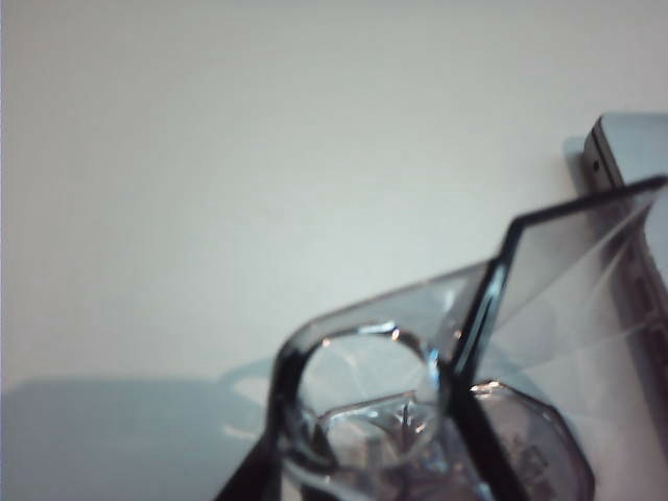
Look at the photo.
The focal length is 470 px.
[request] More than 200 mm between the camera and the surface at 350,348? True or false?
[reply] False
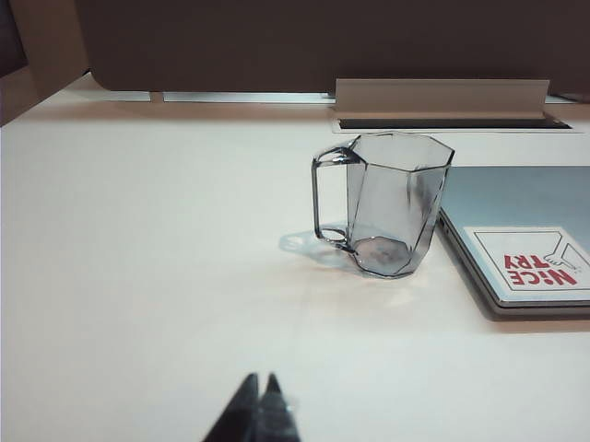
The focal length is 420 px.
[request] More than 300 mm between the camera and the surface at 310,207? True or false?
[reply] True
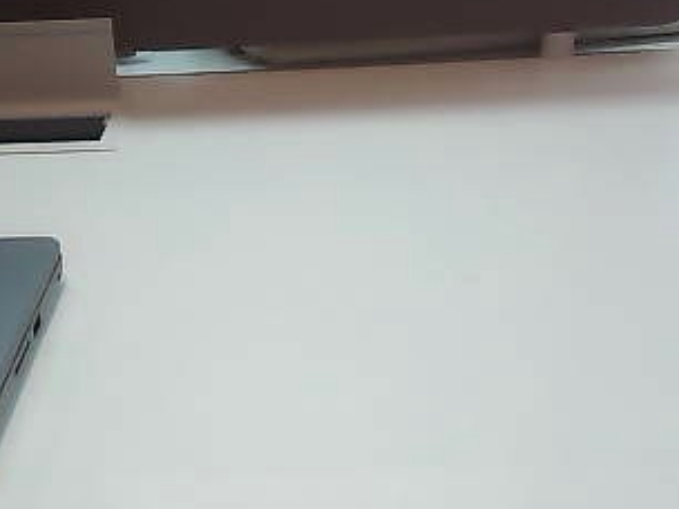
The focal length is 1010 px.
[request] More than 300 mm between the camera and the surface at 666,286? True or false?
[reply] True
